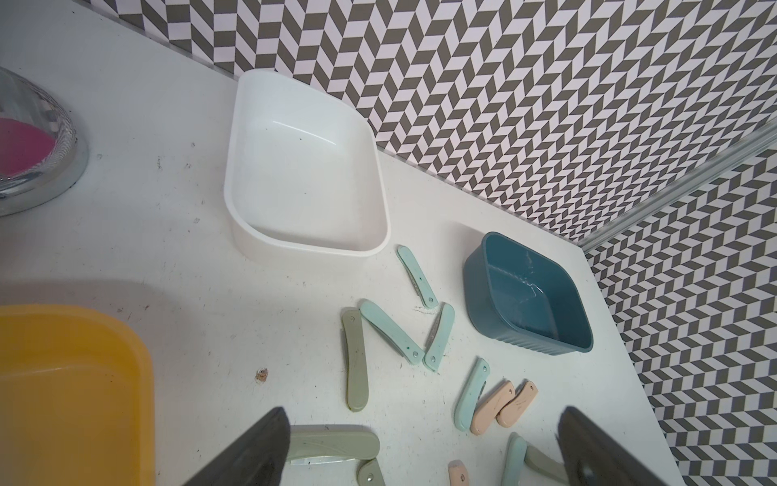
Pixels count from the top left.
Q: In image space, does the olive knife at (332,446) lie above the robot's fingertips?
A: No.
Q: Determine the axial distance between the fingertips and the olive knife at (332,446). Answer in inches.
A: 3.4 inches more.
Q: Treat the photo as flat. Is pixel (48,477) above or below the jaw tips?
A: Pixel (48,477) appears below the jaw tips in the photo.
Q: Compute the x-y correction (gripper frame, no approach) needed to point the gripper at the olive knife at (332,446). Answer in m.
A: Move the gripper 0.073 meters left and 0.165 meters down.
